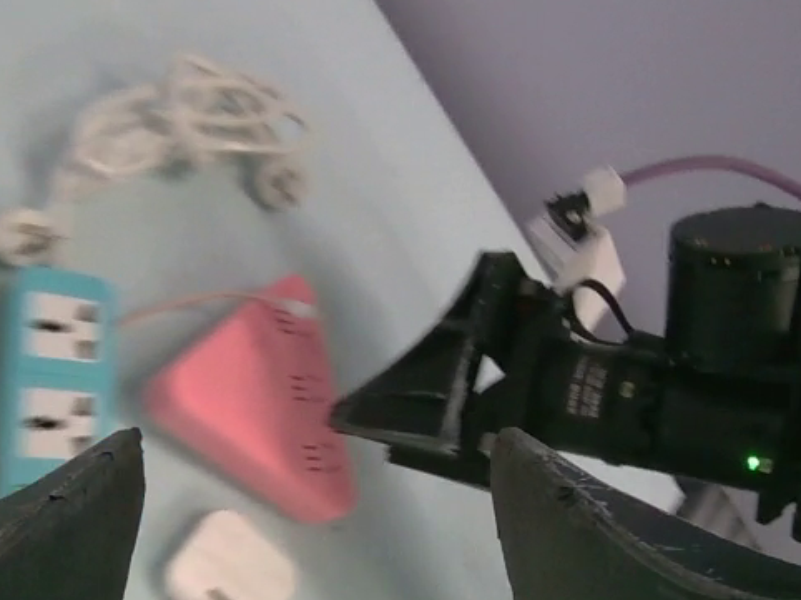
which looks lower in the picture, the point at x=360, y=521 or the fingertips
the point at x=360, y=521
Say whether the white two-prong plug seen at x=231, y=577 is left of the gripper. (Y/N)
Y
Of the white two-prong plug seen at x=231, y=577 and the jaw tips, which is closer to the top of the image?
the jaw tips
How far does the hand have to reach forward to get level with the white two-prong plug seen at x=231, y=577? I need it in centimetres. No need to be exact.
7 cm
